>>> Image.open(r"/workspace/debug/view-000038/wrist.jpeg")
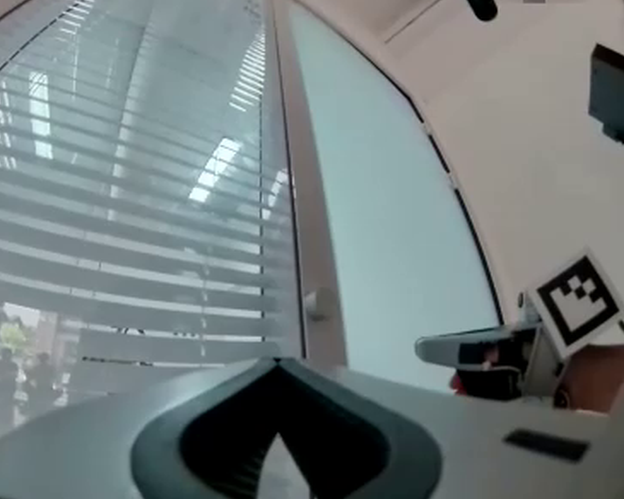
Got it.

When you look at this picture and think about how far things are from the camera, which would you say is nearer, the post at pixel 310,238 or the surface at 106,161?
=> Of the post at pixel 310,238 and the surface at 106,161, the one in front from the camera's view is the surface at 106,161.
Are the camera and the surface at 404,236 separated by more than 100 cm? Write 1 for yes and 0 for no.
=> 0
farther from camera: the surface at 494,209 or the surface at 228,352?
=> Of the pair the surface at 494,209 and the surface at 228,352, the one farther out is the surface at 494,209.
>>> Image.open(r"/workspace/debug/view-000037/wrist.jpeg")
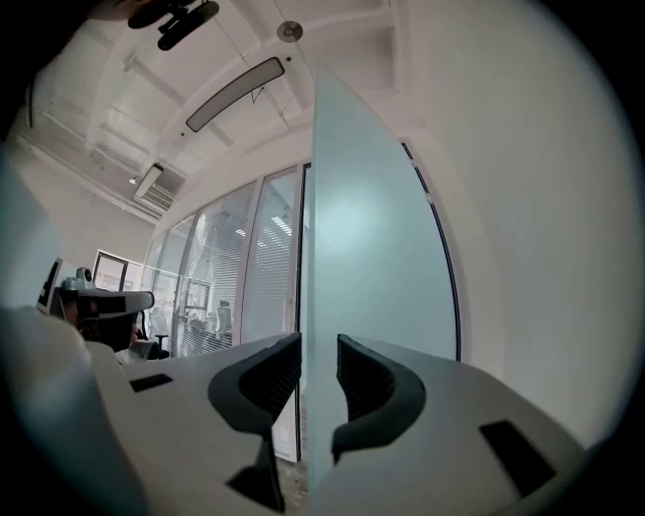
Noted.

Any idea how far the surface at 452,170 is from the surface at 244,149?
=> Measured in 3D, the distance from the surface at 452,170 to the surface at 244,149 is 252.3 cm.
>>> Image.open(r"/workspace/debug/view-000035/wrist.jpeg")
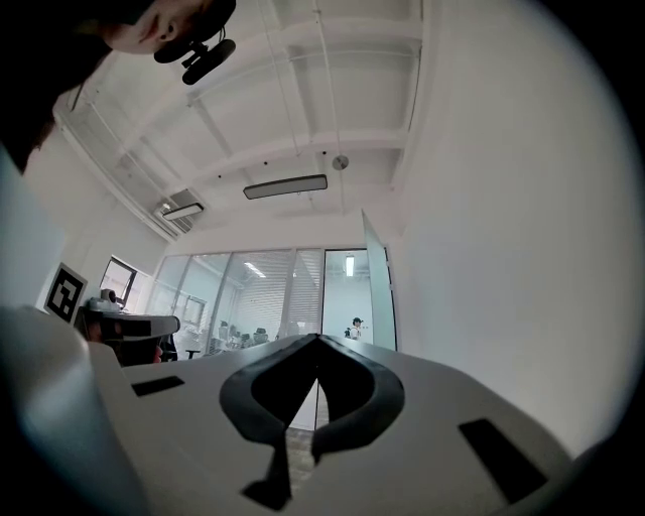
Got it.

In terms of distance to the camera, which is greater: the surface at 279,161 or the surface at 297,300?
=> As for the surface at 279,161 and the surface at 297,300, the farther away is the surface at 279,161.
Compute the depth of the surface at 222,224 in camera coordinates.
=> The distance from the camera to the surface at 222,224 is 289.4 cm.
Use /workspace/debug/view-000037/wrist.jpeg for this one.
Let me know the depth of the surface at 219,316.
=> In camera coordinates, the surface at 219,316 has a depth of 106.3 cm.
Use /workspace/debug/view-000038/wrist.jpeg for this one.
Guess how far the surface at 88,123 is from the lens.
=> Along the camera's viewing axis, the surface at 88,123 is 16.6 cm out.
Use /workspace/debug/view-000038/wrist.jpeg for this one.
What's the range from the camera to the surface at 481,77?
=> The surface at 481,77 is at a depth of 129.8 cm.
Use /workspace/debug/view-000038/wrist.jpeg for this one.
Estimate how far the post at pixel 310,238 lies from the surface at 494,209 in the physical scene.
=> The direct distance between the surface at 494,209 and the post at pixel 310,238 works out to 126.7 cm.
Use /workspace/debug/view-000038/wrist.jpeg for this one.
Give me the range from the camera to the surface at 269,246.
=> From the lens, the surface at 269,246 is about 25.6 cm away.
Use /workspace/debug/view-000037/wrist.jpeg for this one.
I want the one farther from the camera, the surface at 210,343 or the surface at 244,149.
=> Measured from the camera, the farther of the surface at 210,343 and the surface at 244,149 is the surface at 244,149.
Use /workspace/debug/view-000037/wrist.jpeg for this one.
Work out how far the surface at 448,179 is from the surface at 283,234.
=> A straight line from the surface at 448,179 to the surface at 283,234 would be 122.3 cm long.
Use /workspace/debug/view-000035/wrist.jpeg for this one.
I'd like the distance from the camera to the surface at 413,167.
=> The distance from the camera to the surface at 413,167 is 178.9 cm.
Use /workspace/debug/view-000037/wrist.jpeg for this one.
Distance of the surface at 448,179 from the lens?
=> From where the picture was taken, the surface at 448,179 is about 77.0 cm away.
